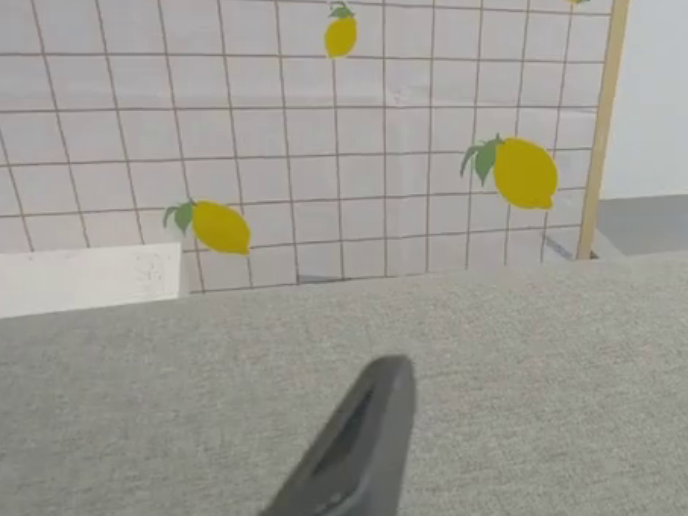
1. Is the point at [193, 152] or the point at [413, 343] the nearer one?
The point at [413, 343]
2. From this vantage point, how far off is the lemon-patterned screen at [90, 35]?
Roughly 28.9 in
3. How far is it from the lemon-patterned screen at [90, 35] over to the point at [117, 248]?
Roughly 8.2 in
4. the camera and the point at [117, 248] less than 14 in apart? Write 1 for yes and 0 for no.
0
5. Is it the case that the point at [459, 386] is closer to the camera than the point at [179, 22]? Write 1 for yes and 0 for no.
1
